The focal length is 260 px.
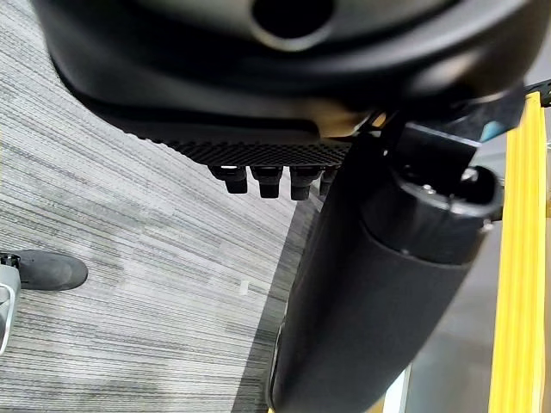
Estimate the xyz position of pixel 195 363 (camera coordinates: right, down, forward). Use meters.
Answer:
(-0.218, 0.348, 0.617)

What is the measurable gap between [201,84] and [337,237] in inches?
1.94

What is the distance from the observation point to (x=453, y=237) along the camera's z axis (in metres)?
0.06

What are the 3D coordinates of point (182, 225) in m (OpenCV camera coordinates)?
(-0.248, 0.022, 0.611)

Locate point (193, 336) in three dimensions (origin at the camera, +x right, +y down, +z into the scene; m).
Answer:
(-0.224, 0.285, 0.617)

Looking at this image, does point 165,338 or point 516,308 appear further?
point 165,338

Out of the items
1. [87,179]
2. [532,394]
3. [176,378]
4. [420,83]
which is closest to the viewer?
[420,83]

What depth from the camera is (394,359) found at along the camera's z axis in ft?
0.28

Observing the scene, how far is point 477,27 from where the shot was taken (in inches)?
1.61

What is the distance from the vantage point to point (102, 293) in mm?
510

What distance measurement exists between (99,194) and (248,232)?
0.35 m

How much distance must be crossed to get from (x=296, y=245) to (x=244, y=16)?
2.692 ft

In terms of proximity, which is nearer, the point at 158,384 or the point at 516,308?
the point at 516,308

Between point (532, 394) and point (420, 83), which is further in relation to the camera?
point (532, 394)

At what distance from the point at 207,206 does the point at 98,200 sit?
0.729 ft

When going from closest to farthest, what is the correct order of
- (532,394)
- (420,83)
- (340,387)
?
(420,83) → (340,387) → (532,394)

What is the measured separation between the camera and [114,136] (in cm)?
53.4

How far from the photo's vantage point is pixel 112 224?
1.718ft

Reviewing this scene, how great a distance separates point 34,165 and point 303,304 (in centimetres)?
59.5

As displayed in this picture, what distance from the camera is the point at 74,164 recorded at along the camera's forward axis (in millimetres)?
492

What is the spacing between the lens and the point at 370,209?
0.07 meters

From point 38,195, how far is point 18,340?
24.8cm

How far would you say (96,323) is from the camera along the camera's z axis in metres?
0.50
